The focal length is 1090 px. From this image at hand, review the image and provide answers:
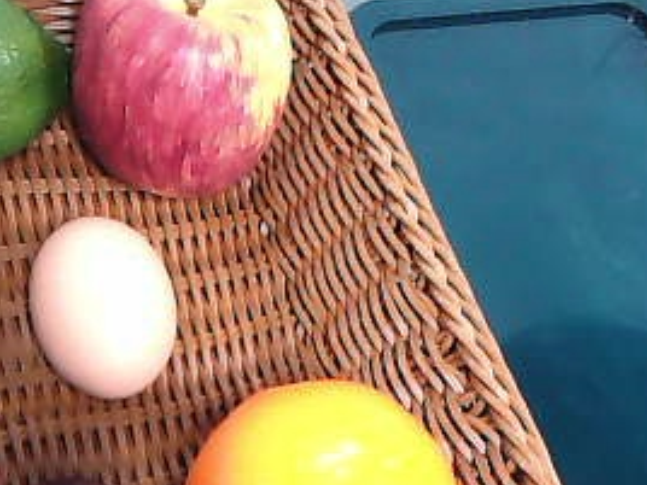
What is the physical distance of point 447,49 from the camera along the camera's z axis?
48.1 centimetres

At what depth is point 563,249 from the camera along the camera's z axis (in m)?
0.438

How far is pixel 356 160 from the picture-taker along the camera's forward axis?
366mm

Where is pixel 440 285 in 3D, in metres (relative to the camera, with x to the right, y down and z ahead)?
(0.036, 0.013, 0.337)

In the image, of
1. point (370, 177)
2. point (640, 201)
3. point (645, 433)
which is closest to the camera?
point (370, 177)

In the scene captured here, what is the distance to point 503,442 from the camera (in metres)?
0.317

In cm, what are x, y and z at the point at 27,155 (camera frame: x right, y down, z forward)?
(-10.2, -3.0, 38.4)

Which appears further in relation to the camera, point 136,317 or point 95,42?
point 95,42

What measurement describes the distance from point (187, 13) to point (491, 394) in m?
0.148

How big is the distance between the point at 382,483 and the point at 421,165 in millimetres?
187

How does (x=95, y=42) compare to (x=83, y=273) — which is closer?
(x=83, y=273)

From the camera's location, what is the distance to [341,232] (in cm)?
36.7

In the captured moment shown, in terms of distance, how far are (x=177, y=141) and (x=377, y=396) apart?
106 millimetres

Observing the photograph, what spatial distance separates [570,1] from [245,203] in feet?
0.656

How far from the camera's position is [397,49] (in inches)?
18.62

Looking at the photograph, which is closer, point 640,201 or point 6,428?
point 6,428

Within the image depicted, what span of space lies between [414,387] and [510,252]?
0.110 m

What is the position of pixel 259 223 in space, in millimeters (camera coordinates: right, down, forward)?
(-23, -7, 398)

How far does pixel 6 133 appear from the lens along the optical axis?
0.351 m

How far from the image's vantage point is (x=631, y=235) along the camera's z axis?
0.452 meters

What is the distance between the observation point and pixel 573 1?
1.678ft

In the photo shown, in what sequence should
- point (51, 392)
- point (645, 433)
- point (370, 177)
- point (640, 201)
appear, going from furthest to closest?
point (640, 201) > point (645, 433) > point (370, 177) > point (51, 392)

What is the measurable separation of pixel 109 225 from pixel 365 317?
8.7 cm
